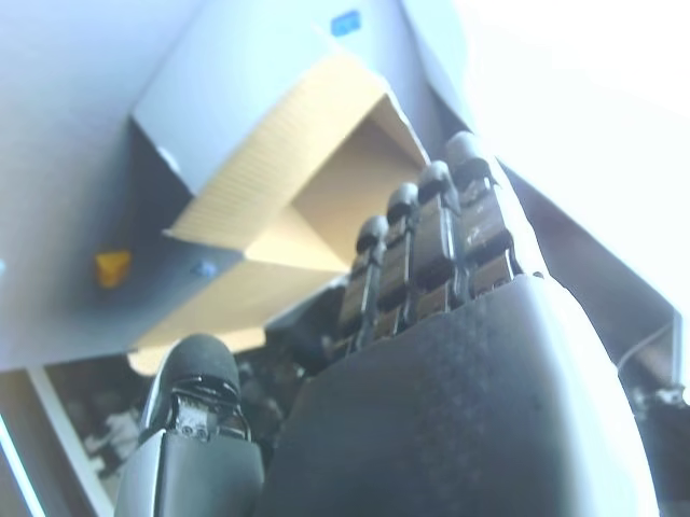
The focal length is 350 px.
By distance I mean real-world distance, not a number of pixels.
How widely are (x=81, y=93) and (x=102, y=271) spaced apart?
191 millimetres

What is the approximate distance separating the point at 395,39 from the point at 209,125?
286 mm

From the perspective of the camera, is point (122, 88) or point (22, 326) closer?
point (122, 88)

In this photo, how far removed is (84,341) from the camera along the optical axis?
0.455m

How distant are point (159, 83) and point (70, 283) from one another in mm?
243

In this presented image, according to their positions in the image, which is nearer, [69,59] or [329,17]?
[69,59]

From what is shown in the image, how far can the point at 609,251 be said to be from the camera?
474 millimetres

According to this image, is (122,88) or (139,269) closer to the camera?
(122,88)

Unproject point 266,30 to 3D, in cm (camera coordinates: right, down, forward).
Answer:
(-6.9, -16.5, 23.8)

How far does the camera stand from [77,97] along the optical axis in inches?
9.93

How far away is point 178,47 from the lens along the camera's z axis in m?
0.269

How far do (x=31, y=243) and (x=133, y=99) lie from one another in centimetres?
16.3

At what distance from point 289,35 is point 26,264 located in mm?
316

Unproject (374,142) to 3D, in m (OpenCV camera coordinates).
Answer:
(0.006, -0.152, 0.407)

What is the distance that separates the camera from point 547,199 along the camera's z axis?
0.515m

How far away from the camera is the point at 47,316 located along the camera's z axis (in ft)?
1.258

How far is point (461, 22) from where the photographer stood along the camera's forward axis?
34.4 centimetres

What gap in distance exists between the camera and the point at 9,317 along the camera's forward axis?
1.151 ft

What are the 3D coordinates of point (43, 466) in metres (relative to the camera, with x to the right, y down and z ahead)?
(-0.508, 0.300, 0.537)

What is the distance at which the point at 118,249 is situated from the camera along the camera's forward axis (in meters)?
0.381

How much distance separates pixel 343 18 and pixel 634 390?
0.531 metres
